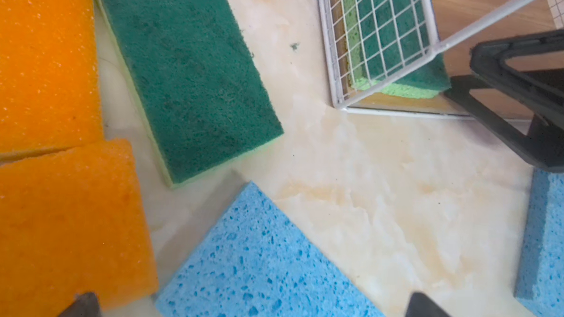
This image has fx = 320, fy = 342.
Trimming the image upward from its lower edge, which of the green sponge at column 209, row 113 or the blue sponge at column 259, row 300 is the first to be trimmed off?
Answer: The blue sponge
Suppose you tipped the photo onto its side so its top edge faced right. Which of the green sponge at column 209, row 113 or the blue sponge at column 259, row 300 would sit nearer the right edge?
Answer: The green sponge
